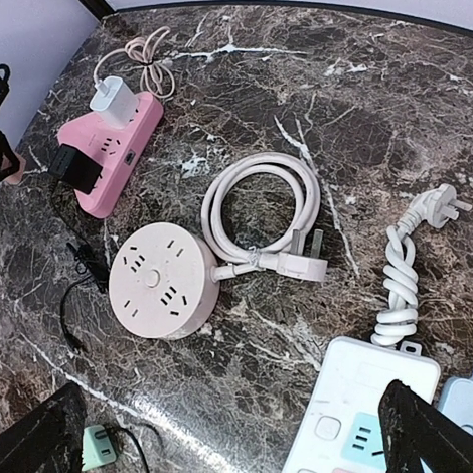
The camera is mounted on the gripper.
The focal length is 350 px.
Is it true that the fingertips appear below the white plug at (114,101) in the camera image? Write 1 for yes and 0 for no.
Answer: 1
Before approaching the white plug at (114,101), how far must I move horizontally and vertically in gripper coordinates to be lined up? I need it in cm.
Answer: Left 12.0 cm, up 6.9 cm
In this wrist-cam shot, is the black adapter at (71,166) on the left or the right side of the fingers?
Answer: Left
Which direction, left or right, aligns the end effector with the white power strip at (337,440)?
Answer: Right
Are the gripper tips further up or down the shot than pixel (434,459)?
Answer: Up
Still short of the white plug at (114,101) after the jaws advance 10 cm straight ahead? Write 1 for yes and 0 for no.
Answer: 1
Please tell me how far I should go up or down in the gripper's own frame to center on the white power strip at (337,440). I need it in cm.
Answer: Down 11.7 cm
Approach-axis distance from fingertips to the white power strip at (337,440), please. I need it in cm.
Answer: 5.1 cm
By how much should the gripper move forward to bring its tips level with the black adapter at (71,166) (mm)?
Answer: 240 mm
